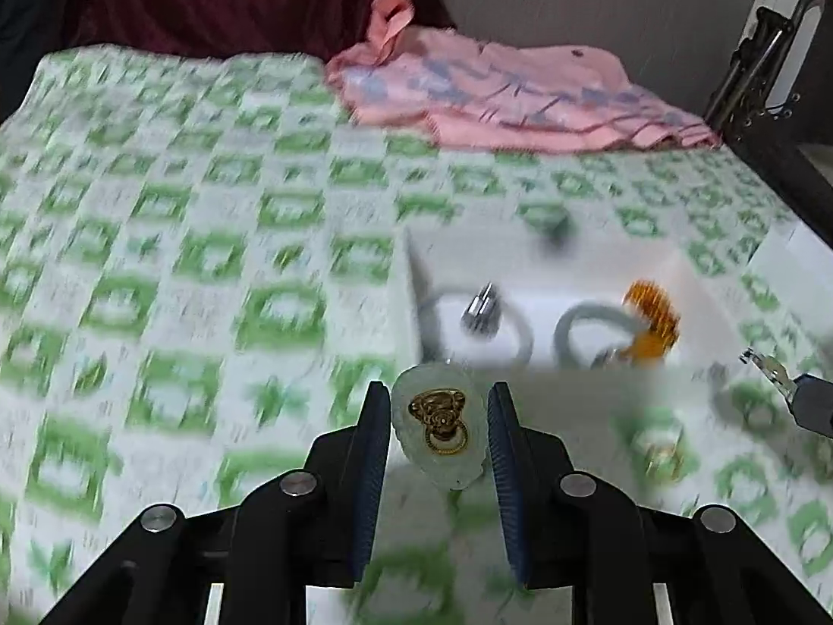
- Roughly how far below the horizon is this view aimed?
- 47 degrees
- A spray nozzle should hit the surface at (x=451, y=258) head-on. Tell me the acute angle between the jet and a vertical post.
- 84 degrees
